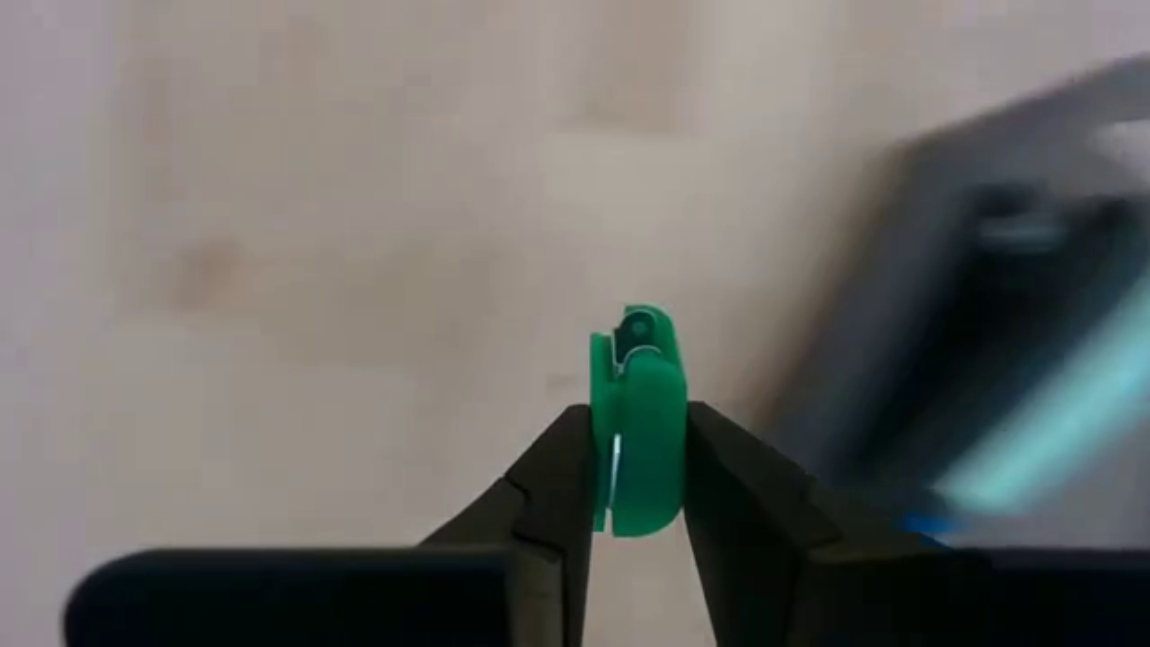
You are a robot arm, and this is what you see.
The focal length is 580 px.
Determine whether the green stapler remover at (638, 423) is narrower than 3 cm. Write 1 for yes and 0 for no. 1
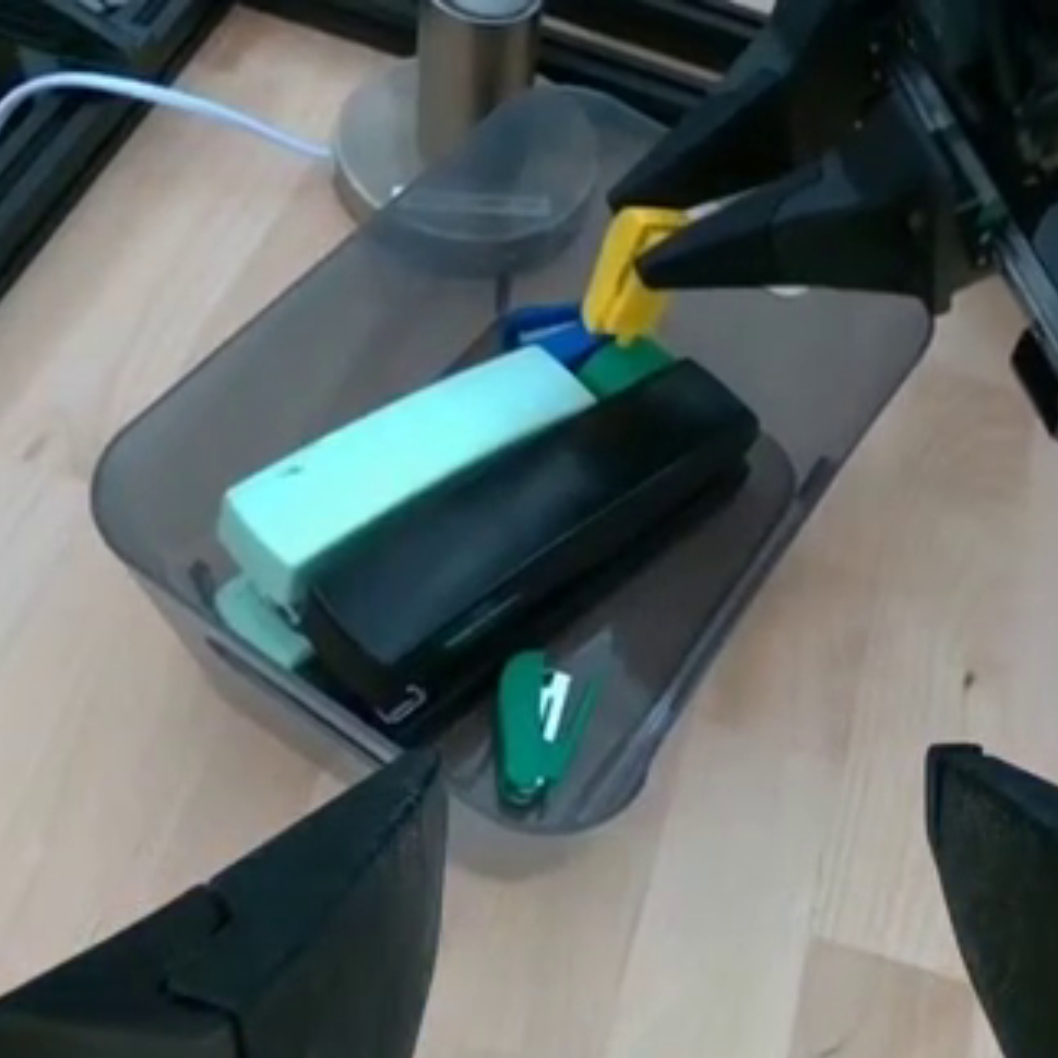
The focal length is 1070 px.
Determine whether the green staple remover at (532, 728) is narrower than 5.7 cm. Write 1 for yes and 0 for no. 1
